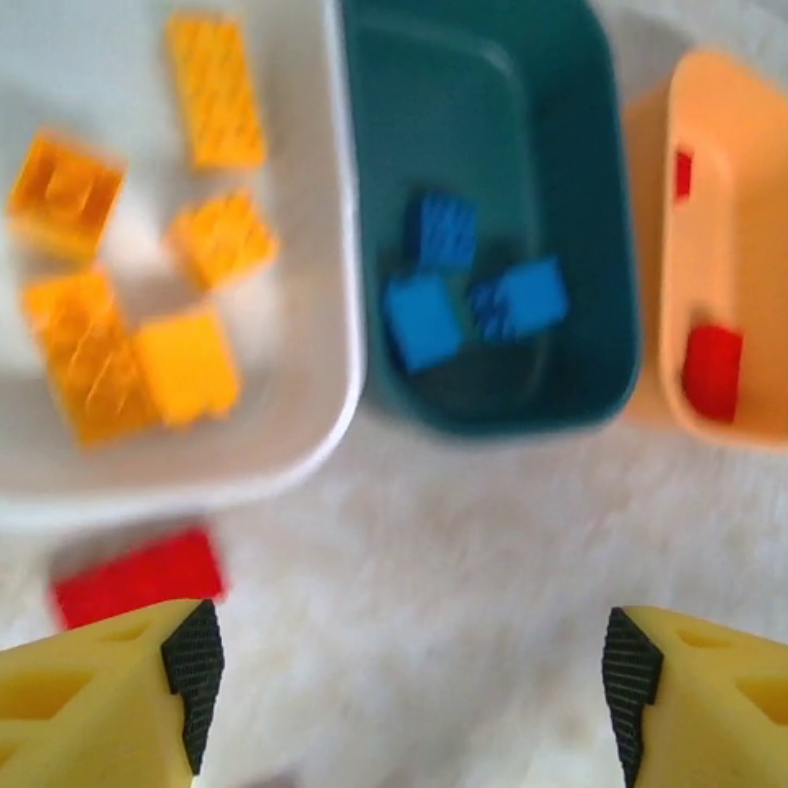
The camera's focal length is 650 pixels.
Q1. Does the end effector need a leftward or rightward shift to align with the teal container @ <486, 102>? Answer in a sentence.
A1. I'd say right.

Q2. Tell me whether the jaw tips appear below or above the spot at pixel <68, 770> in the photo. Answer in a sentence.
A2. The jaw tips appear above the spot at pixel <68, 770> in the photo.

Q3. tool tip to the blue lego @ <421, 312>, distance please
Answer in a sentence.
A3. I estimate 23.2 centimetres.

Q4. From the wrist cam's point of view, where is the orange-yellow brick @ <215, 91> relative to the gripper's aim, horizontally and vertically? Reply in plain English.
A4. 8.7 centimetres left and 7.0 centimetres up to line up with the orange-yellow brick @ <215, 91>.

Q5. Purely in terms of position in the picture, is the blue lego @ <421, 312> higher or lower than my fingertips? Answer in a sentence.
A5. The blue lego @ <421, 312> is higher in the picture.

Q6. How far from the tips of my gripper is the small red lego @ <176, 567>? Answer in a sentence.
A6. The gap is 19.8 centimetres.

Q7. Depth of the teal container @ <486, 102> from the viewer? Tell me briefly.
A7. Around 38.2 centimetres.

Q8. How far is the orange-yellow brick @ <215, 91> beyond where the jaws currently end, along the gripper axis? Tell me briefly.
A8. Close to 24.2 centimetres.

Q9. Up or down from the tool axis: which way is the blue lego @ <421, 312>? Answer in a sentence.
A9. In the end effector's frame, pointing straight at the blue lego @ <421, 312> requires the gripper to move down.

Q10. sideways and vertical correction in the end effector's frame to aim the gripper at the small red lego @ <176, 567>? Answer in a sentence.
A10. In the tool frame, pointing the fingers straight at the small red lego @ <176, 567> calls for a shift of 9.7 centimetres left and 10.6 centimetres down.

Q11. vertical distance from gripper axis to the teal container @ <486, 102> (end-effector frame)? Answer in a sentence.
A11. You need 6.3 centimetres up.

